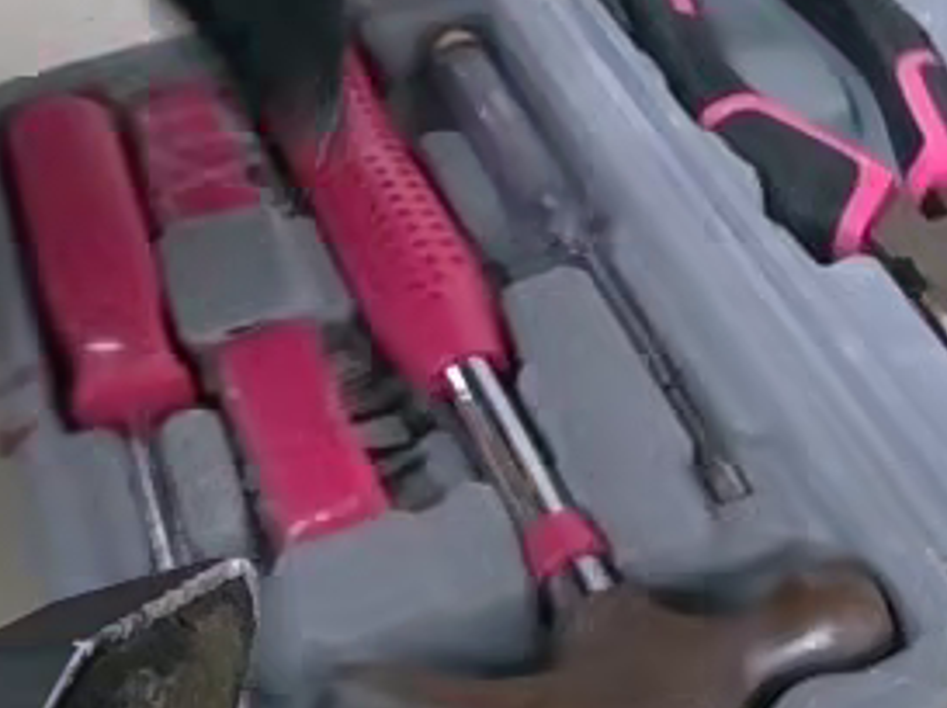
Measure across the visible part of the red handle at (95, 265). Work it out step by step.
Actual size ≈ 2.0 cm
Edges: (38, 282), (151, 249)
Size in pixels = √((151 − 38)² + (282 − 249)²) = 118 px
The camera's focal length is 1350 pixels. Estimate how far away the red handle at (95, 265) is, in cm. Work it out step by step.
Depth = focal length × actual size ÷ size in pixels = 1350 × 2.0 ÷ 118 = 22.9 cm
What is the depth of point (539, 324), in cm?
22.6
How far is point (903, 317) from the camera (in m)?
0.22
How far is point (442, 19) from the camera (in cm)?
28.0
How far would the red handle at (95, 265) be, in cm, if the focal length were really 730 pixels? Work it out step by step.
Depth = focal length × actual size ÷ size in pixels = 730 × 2.0 ÷ 118 = 12.4 cm
